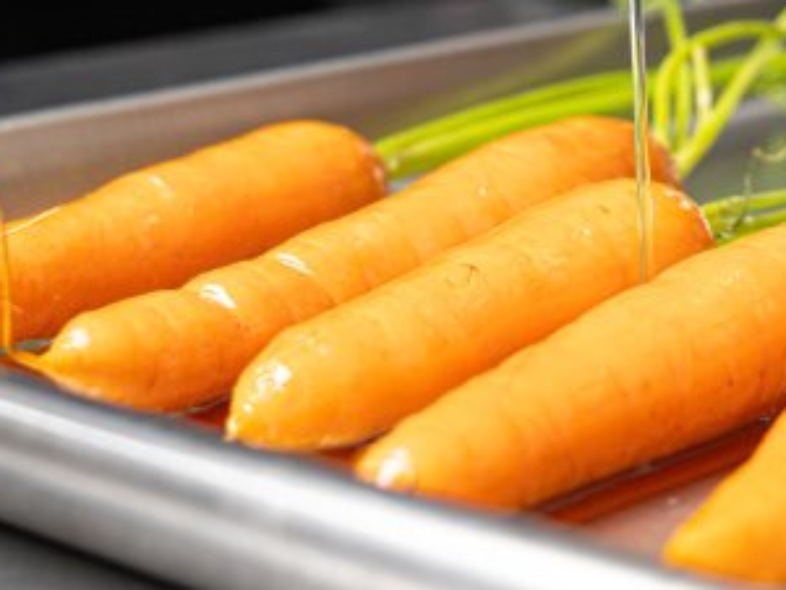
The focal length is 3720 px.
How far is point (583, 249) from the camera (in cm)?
71.0
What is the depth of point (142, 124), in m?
0.85
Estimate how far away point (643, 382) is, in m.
0.65
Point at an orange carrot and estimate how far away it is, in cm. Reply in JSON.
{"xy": [325, 270], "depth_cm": 72.5}
